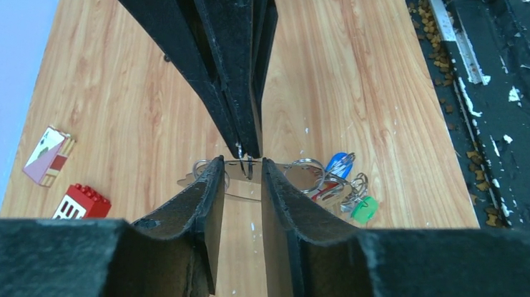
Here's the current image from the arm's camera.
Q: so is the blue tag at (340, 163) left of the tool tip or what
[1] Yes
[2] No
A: 2
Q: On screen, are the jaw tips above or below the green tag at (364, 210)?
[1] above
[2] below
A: 1
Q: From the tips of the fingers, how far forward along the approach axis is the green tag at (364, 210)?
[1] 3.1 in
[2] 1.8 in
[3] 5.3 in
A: 2
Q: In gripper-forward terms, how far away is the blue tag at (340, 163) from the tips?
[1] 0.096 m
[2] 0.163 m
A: 1
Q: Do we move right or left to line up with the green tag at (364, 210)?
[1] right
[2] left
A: 1
